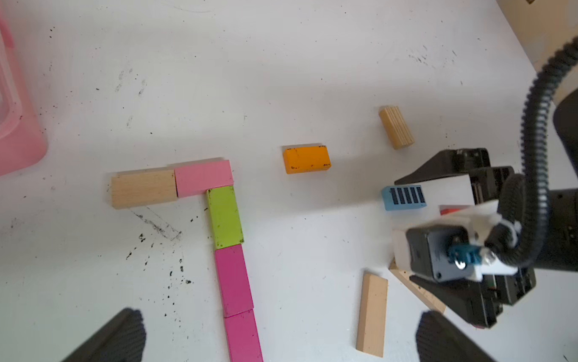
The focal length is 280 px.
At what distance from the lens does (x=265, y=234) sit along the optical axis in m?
0.322

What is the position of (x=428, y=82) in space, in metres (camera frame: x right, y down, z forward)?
(0.242, -0.162, 0.490)

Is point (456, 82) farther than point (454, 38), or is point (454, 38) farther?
point (454, 38)

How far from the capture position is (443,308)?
0.355 m

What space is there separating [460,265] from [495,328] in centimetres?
24.9

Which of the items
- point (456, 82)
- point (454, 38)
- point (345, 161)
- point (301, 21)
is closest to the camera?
point (345, 161)

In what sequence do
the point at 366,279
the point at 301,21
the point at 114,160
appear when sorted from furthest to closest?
the point at 301,21 > the point at 366,279 > the point at 114,160

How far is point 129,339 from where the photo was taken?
8.8 centimetres

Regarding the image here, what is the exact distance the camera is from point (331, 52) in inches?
17.43

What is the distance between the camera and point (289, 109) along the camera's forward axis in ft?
1.260

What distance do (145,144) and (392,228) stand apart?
316 millimetres

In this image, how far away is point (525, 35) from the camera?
673mm

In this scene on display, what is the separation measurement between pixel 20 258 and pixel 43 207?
0.044 meters

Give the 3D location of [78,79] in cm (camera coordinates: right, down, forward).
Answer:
(-24.0, -10.8, 31.0)

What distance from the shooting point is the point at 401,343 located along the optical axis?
0.332m

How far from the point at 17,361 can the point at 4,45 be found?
246mm

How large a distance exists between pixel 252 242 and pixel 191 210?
74mm

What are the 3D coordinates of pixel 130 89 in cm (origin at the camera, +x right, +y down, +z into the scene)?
(-18.7, -10.1, 32.6)

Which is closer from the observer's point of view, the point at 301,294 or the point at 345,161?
the point at 301,294

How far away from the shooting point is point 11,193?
26.1 cm

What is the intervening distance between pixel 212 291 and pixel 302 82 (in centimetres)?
28.2

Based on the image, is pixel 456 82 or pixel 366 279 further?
pixel 456 82

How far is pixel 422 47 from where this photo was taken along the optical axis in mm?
517
